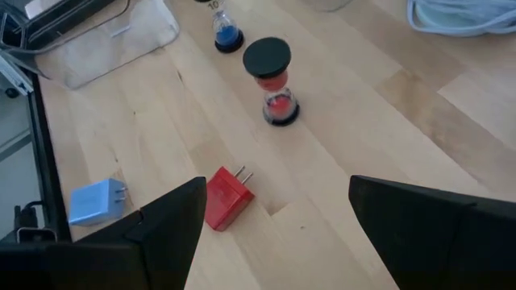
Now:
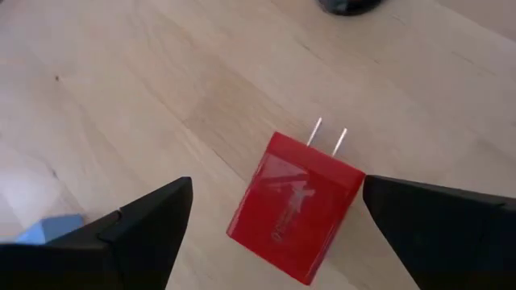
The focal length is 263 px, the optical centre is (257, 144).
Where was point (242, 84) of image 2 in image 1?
[219, 142]
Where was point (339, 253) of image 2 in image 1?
[234, 227]
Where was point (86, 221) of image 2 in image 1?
[125, 187]
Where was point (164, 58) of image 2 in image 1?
[189, 119]
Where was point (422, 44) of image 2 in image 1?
[297, 146]
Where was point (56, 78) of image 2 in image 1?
[134, 113]
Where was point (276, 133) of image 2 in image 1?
[222, 167]
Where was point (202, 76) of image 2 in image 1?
[204, 133]
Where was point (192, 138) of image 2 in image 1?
[189, 160]
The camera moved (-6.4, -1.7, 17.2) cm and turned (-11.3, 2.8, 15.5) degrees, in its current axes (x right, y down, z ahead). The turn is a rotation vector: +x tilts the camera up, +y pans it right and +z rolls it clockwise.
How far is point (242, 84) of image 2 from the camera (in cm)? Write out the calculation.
Match in image 1: (219, 142)
Lens distortion: small
With the camera's turn undone = (219, 142) rotated by (11.3, -2.8, -15.5) degrees = (199, 102)
Parallax in x = 199 - 242 = -43 px
Pixels from centre = 199 - 257 = -58 px
Depth = (focal length × move right - pixels from centre × move ahead) / parallax = (263 × (-6.4) - (-58) × 17.2) / (-43) = (-1683.2 - (-997.6)) / (-43) = -685.6 / (-43) = 15.9 cm
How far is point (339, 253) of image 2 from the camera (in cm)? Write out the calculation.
Match in image 1: (234, 227)
Lens distortion: small
With the camera's turn undone = (234, 227) rotated by (11.3, -2.8, -15.5) degrees = (238, 178)
Parallax in x = 238 - 339 = -101 px
Pixels from centre = 238 - 257 = -19 px
Depth = (focal length × move right - pixels from centre × move ahead) / parallax = (263 × (-6.4) - (-19) × 17.2) / (-101) = (-1683.2 - (-326.8)) / (-101) = -1356.4 / (-101) = 13.4 cm
